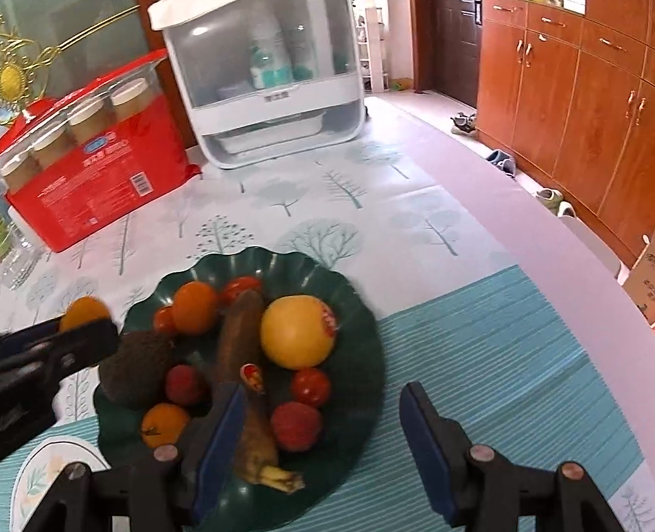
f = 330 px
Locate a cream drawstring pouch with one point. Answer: Not in this picture.
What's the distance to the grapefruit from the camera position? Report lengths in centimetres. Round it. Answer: 21
